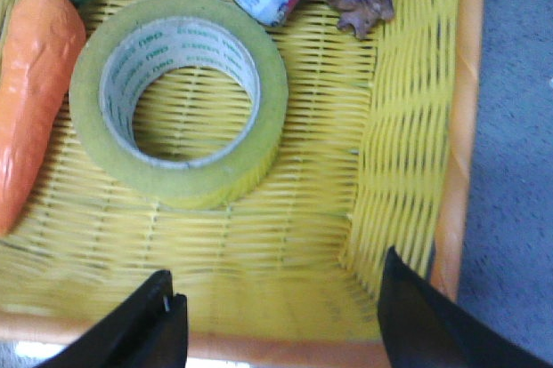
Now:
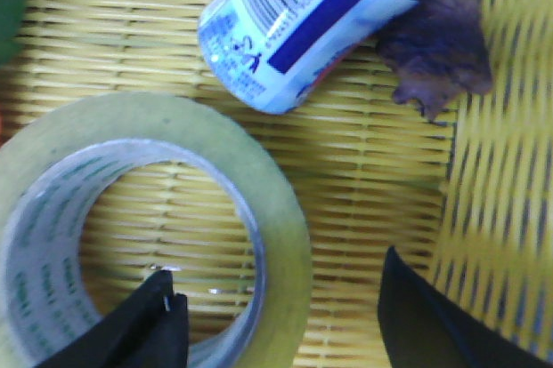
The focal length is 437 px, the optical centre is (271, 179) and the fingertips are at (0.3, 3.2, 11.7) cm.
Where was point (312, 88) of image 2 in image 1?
[287, 8]
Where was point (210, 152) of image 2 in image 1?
[228, 25]
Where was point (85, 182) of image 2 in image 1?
[145, 61]
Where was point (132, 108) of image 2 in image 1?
[182, 0]
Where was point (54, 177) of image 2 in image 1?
[136, 38]
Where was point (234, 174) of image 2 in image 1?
[242, 36]
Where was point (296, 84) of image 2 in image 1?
[277, 0]
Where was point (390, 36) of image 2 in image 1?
out of view
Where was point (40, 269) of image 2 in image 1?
[117, 106]
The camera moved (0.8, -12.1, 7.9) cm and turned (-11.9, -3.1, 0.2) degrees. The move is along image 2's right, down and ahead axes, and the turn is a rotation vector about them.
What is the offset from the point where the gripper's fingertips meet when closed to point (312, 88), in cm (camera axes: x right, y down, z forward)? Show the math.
In image 1: (287, 8)
Lens distortion: small
Without the rotation = (287, 8) rotated by (11.9, 3.1, -0.2) degrees = (313, -109)
Parallax in y = -109 − 88 = -197 px
Pixels from centre = -109 − 179 = -288 px
Depth = (focal length × move down − pixels from centre × move ahead) ÷ parallax = (437 × (-12.1) − (-288) × 7.9) ÷ (-197) = (-5287.7 − (-2275.2)) ÷ (-197) = -3012.5 ÷ (-197) = 15.3 cm
Right of the camera = (x − centre x) × depth ÷ focal length = (312 − 271) × 15.3 ÷ 437 = 1.4 cm
Down from the camera = (y − centre y) × depth ÷ focal length = (88 − 179) × 15.3 ÷ 437 = -3.2 cm
Offset = (right, down, depth) − fingertips = (1.4, -3.2, 15.3) − (0.3, 3.2, 11.7) = (1.1, -6.4, 3.6) cm
Is that point where the fingertips would close? no
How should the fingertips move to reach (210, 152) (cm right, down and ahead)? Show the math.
In image 1: (228, 25)
Lens distortion: small
Without the rotation = (228, 25) rotated by (11.9, 3.1, -0.2) degrees = (248, -86)
Parallax in y = -86 − 152 = -238 px
Pixels from centre = -86 − 179 = -265 px
Depth = (focal length × move down − pixels from centre × move ahead) ÷ parallax = (437 × (-12.1) − (-265) × 7.9) ÷ (-238) = (-5287.7 − (-2093.5)) ÷ (-238) = -3194.2 ÷ (-238) = 13.4 cm
Right of the camera = (x − centre x) × depth ÷ focal length = (210 − 271) × 13.4 ÷ 437 = -1.9 cm
Down from the camera = (y − centre y) × depth ÷ focal length = (152 − 179) × 13.4 ÷ 437 = -0.8 cm
Offset = (right, down, depth) − fingertips = (-1.9, -0.8, 13.4) − (0.3, 3.2, 11.7) = (-2.2, -4.0, 1.7) cm
Is that point where the fingertips would close? no
